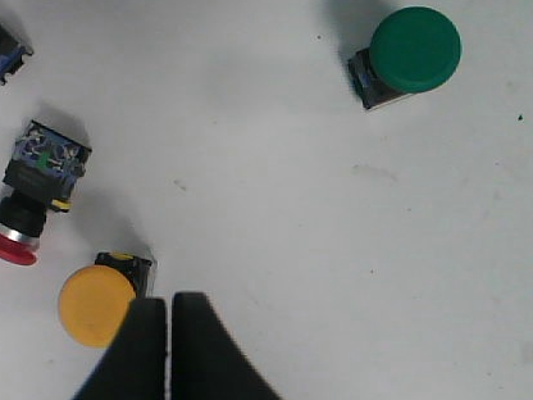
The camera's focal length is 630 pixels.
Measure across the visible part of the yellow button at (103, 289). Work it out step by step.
True size ≈ 5.5 cm
Edges: (70, 337), (129, 254)
Size in the image = √((129 - 70)² + (337 - 254)²) = 102 px
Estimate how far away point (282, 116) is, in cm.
36.8
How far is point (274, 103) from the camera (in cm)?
36.9
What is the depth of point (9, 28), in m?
0.39
